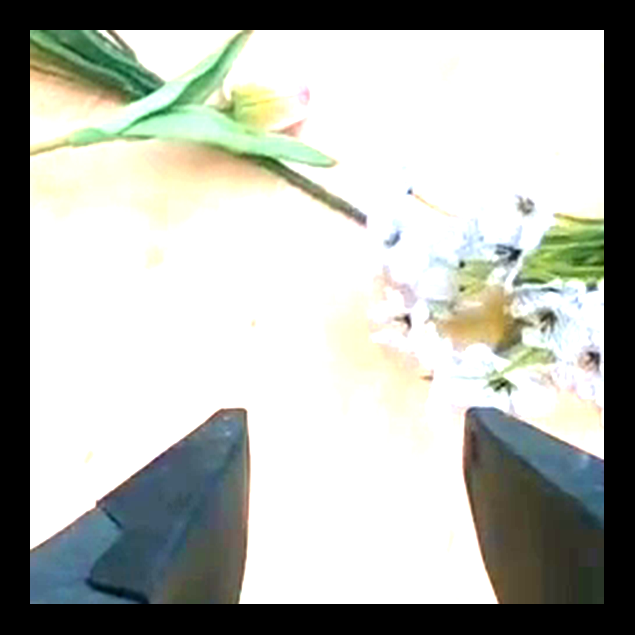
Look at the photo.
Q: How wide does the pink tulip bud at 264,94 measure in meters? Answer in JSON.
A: {"result_m": 0.030}
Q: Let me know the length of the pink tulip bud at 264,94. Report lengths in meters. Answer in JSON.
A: {"result_m": 0.042}
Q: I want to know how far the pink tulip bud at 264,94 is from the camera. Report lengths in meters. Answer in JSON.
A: {"result_m": 0.345}
